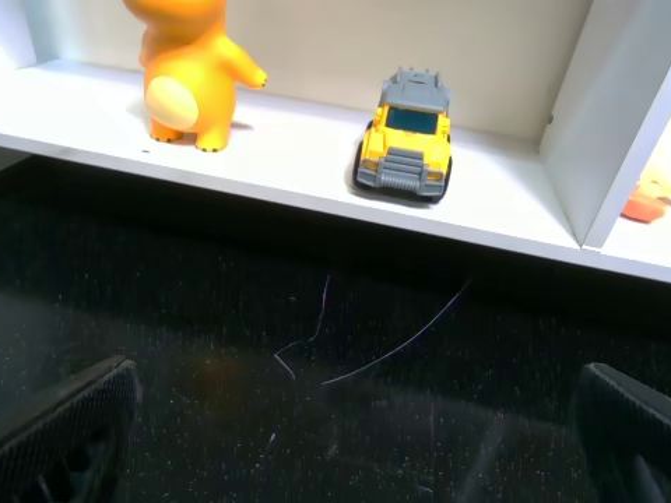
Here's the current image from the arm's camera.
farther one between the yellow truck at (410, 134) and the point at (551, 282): the point at (551, 282)
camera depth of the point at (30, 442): 68mm
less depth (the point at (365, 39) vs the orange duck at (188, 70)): the orange duck at (188, 70)
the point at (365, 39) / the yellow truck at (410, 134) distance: 182mm
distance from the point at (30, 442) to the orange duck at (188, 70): 286mm
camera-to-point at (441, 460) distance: 257mm
